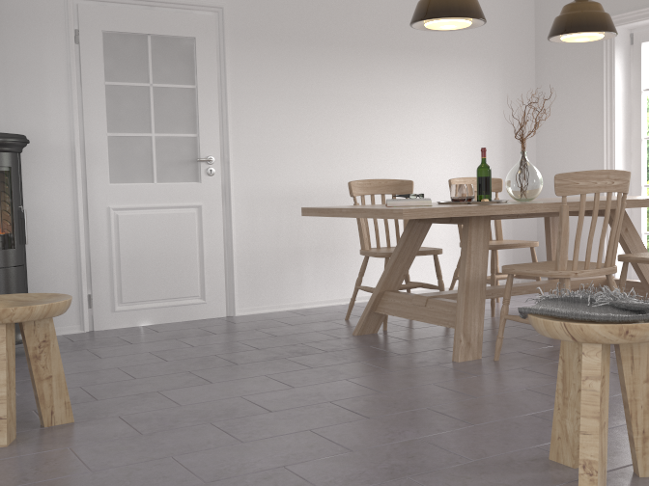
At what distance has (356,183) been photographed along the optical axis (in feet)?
17.9

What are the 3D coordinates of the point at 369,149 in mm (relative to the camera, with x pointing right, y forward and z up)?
(332, 6306, 686)

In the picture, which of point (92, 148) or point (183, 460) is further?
point (92, 148)

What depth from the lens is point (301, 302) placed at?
6.09m

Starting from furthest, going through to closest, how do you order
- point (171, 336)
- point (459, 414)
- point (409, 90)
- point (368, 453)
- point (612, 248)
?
point (409, 90), point (171, 336), point (612, 248), point (459, 414), point (368, 453)

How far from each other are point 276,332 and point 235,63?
6.16ft

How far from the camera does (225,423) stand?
124 inches

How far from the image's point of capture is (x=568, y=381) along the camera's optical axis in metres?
2.51

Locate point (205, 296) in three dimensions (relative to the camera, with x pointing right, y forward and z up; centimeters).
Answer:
(-79, 573, -36)

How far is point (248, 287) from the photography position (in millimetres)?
5883

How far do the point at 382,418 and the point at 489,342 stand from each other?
156 centimetres

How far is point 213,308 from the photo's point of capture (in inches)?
227

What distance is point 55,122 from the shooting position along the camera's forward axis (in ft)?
17.2

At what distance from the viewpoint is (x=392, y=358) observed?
4233mm

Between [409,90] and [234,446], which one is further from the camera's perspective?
[409,90]

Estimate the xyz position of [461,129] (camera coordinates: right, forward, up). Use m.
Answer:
(1.08, 6.71, 0.89)

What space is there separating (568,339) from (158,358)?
2.66 meters

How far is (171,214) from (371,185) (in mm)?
1307

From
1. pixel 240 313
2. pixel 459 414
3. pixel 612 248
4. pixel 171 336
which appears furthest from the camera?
pixel 240 313

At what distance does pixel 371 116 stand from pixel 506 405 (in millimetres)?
3440

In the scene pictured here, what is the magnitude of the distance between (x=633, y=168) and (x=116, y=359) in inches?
163

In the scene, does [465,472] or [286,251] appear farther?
[286,251]

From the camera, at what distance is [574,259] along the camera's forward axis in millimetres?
3747
